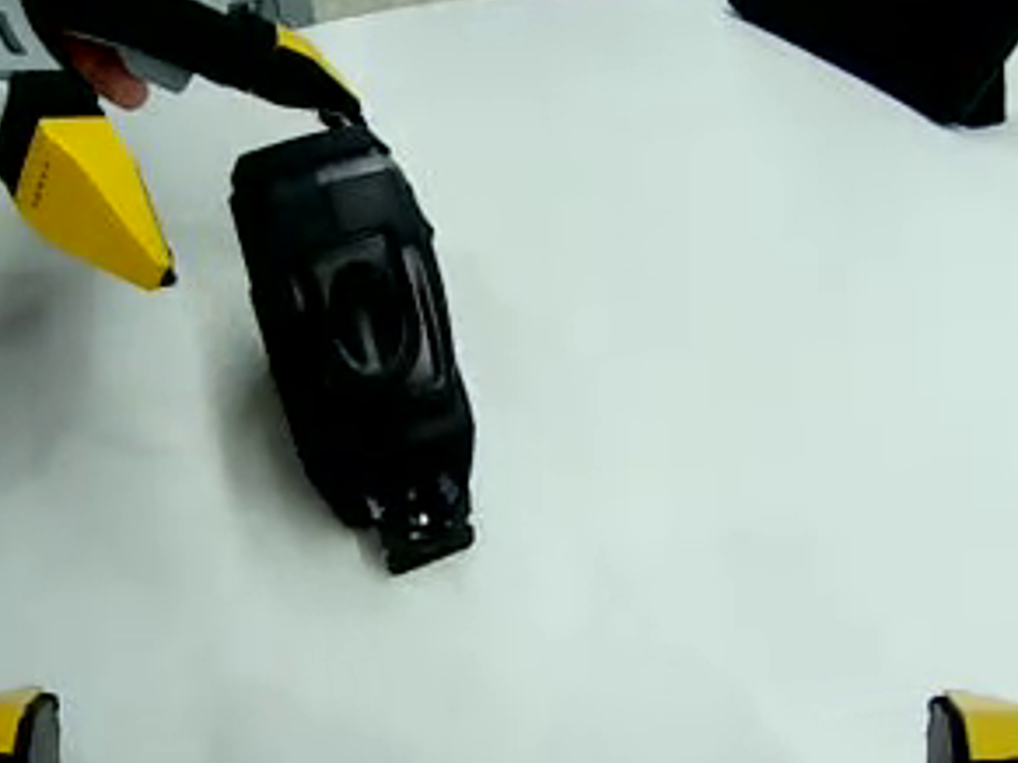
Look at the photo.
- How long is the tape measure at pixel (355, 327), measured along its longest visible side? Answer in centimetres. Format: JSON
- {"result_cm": 11.0}
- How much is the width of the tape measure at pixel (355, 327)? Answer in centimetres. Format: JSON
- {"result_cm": 4.6}
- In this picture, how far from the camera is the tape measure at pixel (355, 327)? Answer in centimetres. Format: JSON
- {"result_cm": 16.2}
